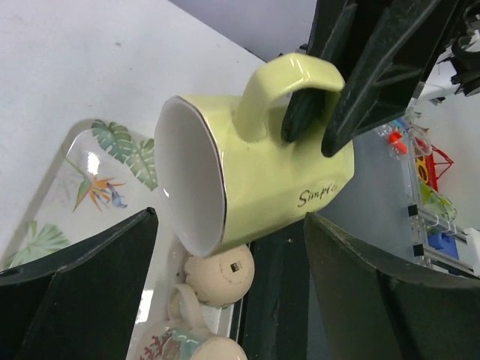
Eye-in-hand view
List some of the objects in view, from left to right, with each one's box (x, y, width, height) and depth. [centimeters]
white floral tray: [0, 120, 232, 239]; 43.0 cm
floral ceramic mug: [135, 284, 112, 76]; 31.8 cm

